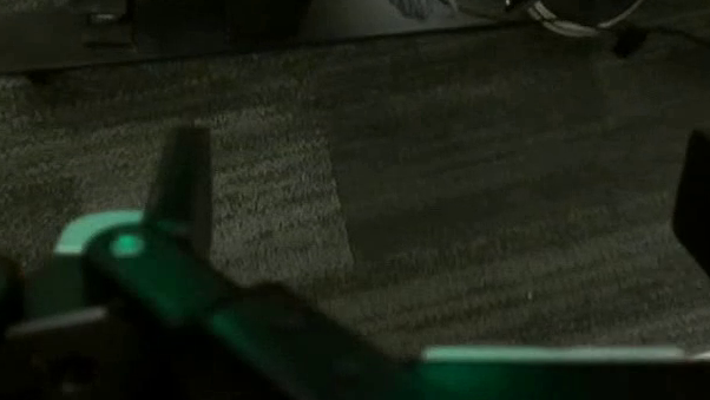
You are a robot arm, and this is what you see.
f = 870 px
Prompt: Determine whether the surface at [127, 175] is located at a distance greater than 3000 mm from the camera. True or false?
Response: false

Prompt: Of the surface at [610, 395] and the surface at [558, 136], which lies nearer to the camera? Reply in plain English.
Response: Looks like the surface at [610, 395].

Prompt: Where along the depth axis is the surface at [692, 84], counting from the camera? [millimeters] Reply in plain English.
Response: Maybe 1192 mm.

Prompt: How far does the camera sit from the surface at [396, 63]? [millimeters] Reply in plain English.
Response: The surface at [396, 63] sits about 1148 mm away.

Prompt: From this vantage point, how far off is the surface at [422, 158]? [millimeters] Reply in plain English.
Response: Estimated at 1145 mm.

Prompt: Work out how far the surface at [232, 184] is from the camera's viewpoint. [millimeters] Reply in plain English.
Response: The camera is 1117 mm from the surface at [232, 184].

